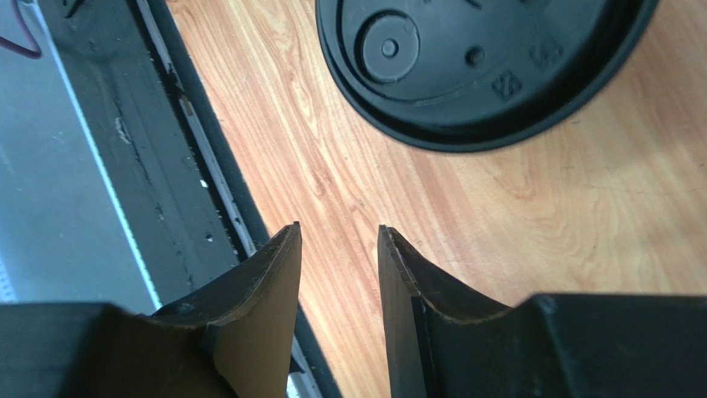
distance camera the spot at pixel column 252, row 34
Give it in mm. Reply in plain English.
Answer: The spot at pixel column 252, row 34 appears at a camera distance of 257 mm.
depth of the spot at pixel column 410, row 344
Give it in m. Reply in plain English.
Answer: From the viewpoint of this photo, the spot at pixel column 410, row 344 is 0.081 m away.
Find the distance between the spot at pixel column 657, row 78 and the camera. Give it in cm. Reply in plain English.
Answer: In camera coordinates, the spot at pixel column 657, row 78 has a depth of 16.0 cm.
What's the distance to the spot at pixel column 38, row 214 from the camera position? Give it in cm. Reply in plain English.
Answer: The z-distance from the camera to the spot at pixel column 38, row 214 is 46.3 cm.
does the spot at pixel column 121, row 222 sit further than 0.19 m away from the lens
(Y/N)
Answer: Y
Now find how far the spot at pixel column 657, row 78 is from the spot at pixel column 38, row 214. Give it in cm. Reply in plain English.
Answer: The spot at pixel column 38, row 214 and the spot at pixel column 657, row 78 are 59.7 cm apart.
